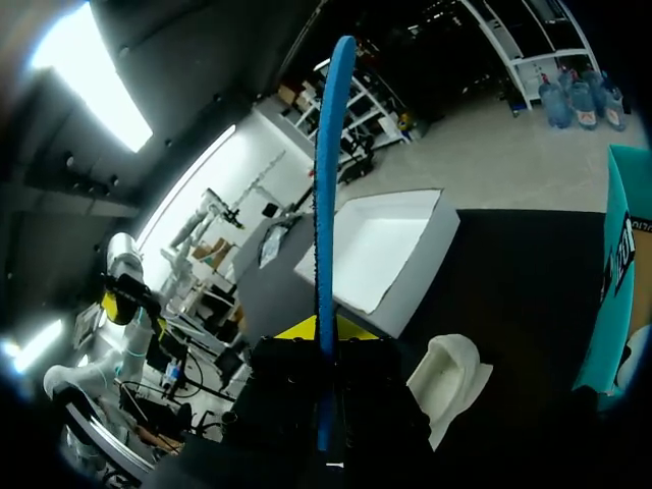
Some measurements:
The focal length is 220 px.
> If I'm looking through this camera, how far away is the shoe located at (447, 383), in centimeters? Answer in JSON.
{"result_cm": 18.6}
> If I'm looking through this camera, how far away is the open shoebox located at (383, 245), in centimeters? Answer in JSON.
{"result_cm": 58.0}
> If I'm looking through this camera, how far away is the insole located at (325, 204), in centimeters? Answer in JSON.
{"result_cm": 7.7}
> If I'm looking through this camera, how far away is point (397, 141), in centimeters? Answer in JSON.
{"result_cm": 336.4}
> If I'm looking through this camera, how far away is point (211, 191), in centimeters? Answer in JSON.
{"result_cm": 137.6}
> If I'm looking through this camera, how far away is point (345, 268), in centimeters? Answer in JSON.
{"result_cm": 63.6}
